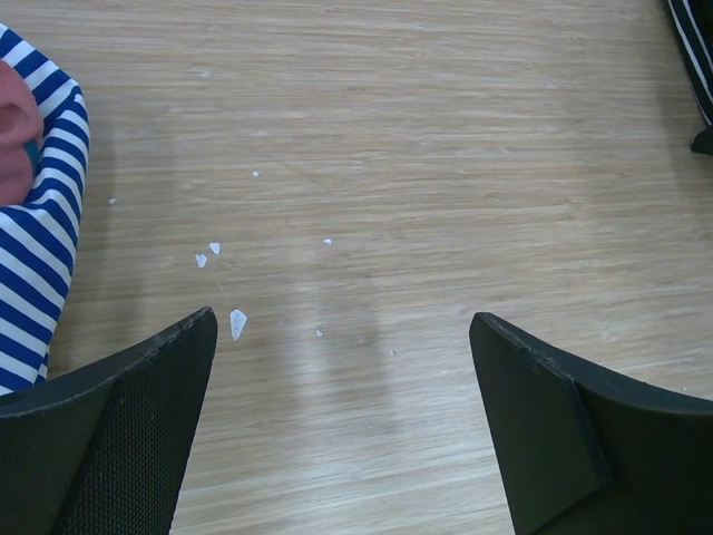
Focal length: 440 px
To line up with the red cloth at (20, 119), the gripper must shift left.
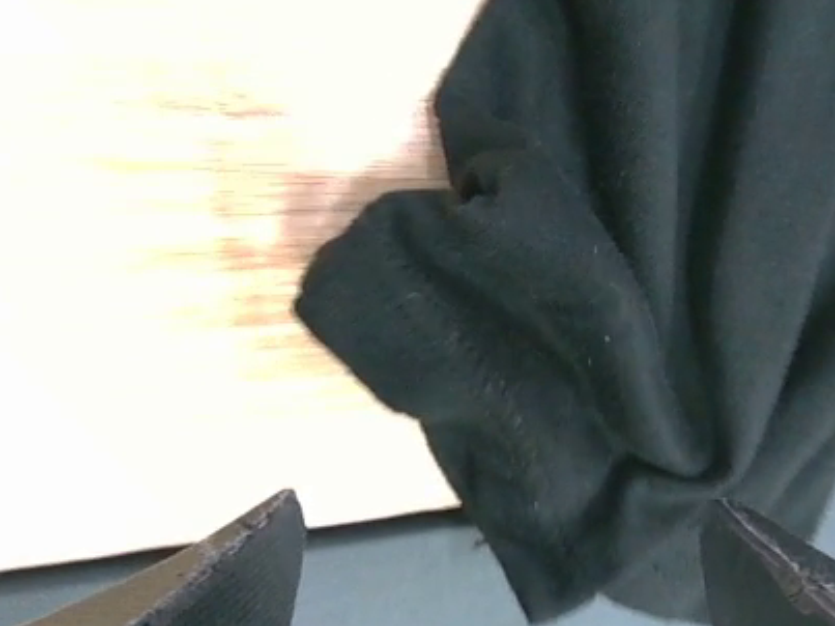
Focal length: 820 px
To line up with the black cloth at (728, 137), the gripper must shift right.
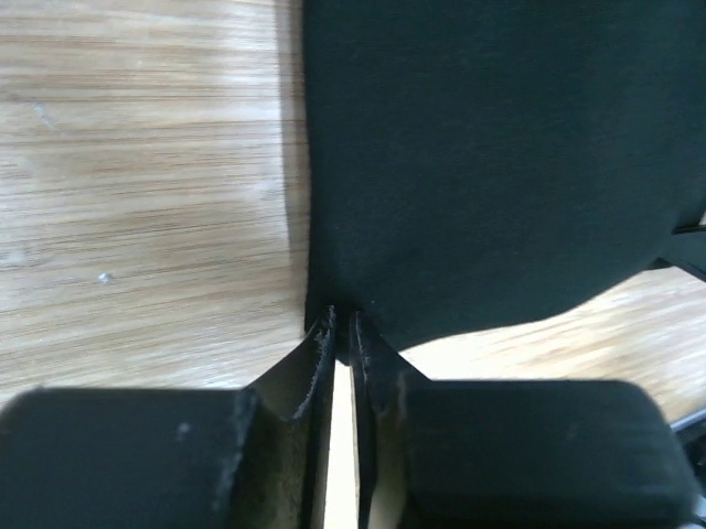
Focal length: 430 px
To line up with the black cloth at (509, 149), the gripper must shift right.
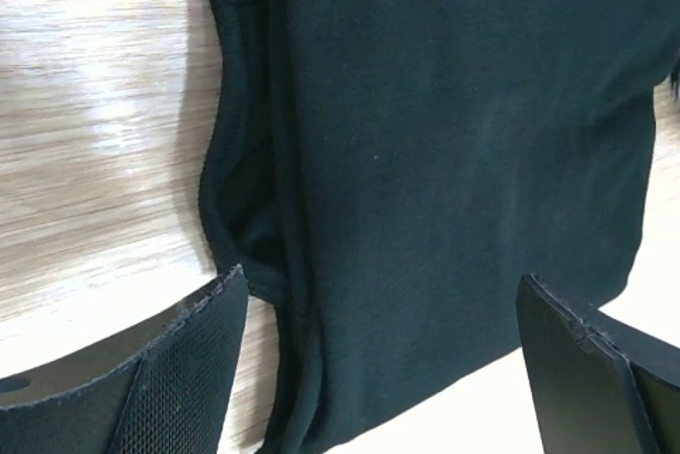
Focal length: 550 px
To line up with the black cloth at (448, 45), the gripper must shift right.
